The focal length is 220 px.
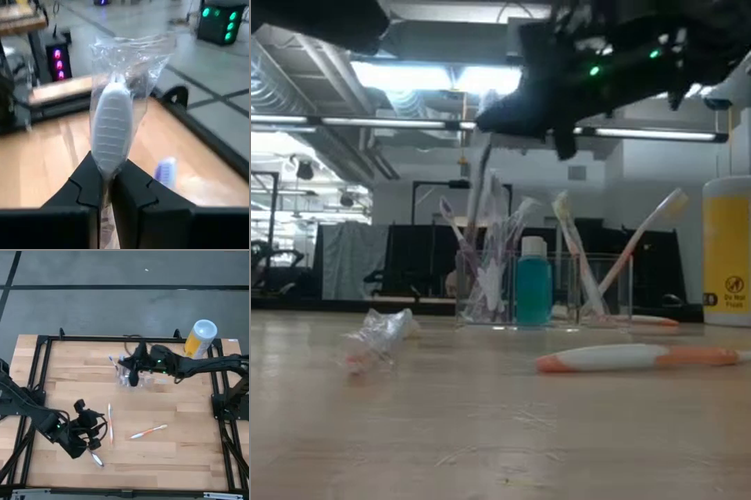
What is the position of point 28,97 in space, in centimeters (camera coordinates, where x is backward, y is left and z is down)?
(-56.6, 25.7, -7.3)

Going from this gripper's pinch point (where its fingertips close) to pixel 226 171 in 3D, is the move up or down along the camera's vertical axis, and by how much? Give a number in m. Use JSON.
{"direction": "down", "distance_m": 0.056}

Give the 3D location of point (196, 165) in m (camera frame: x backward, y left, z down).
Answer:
(-0.396, -0.115, 0.068)

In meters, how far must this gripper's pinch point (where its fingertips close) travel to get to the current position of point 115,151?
0.03

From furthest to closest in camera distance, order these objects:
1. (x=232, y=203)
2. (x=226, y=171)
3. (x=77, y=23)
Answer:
1. (x=77, y=23)
2. (x=226, y=171)
3. (x=232, y=203)

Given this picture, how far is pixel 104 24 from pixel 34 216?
4.80 m

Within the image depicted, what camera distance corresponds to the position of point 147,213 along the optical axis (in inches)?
2.32

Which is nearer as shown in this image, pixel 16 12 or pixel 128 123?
pixel 128 123

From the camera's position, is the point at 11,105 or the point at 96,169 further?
the point at 11,105

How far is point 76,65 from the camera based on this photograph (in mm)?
2822

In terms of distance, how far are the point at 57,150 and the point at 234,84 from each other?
231.4cm

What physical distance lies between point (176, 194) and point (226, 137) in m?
1.81

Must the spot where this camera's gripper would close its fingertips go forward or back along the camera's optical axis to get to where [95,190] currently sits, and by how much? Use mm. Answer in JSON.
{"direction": "back", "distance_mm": 43}

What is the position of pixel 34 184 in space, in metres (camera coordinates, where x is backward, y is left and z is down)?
(-0.359, 0.151, 0.101)

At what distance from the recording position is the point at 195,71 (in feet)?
8.65

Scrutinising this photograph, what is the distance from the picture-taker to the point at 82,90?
58.7 centimetres

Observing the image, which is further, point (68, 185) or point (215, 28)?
point (215, 28)

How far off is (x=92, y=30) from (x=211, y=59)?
224.8cm

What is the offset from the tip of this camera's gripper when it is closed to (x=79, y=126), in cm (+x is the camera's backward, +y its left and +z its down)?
(-37.7, 9.0, -1.4)

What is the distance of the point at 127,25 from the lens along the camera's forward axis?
4252 millimetres

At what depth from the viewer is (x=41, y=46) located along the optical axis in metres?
2.13

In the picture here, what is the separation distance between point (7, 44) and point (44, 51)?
53.82 inches

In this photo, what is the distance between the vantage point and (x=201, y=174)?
1.246 ft

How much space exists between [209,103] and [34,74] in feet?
5.51

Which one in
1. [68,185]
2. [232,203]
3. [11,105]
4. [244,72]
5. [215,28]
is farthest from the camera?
[215,28]

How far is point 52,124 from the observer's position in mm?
493

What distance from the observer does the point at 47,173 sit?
0.38 m
